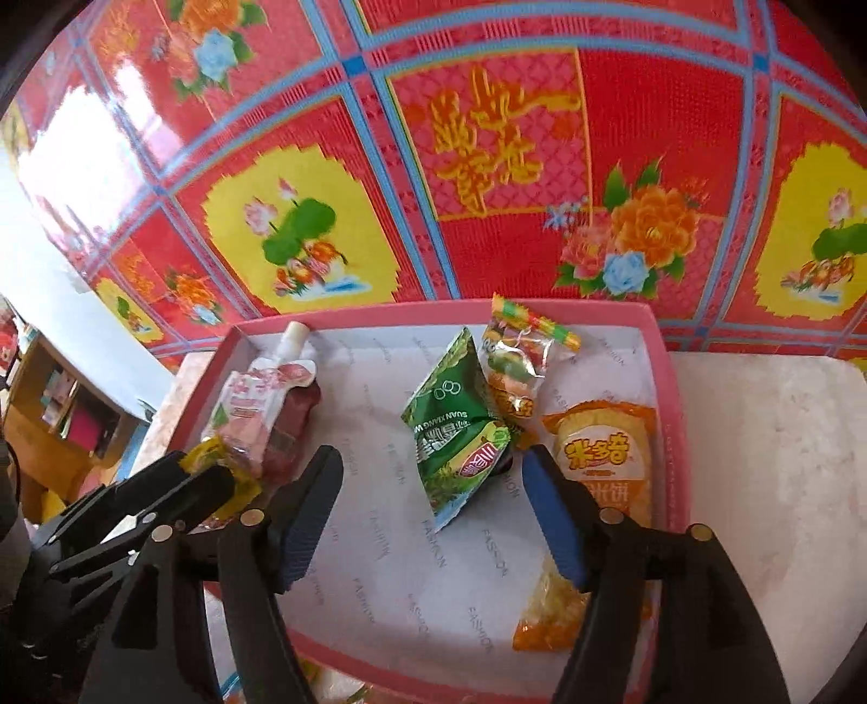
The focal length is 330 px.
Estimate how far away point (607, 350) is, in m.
0.15
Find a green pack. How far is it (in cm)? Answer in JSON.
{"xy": [453, 416], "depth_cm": 12.6}
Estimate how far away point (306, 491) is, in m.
0.08
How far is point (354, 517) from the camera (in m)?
0.14
